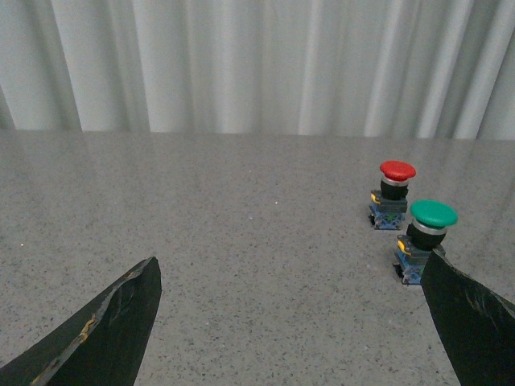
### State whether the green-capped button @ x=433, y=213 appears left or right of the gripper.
Confirmed: right.

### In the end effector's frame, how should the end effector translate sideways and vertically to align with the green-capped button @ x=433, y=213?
It's 13.9 centimetres to the right and 8.0 centimetres down in the gripper's frame.

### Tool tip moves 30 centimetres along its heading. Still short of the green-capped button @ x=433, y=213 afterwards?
no

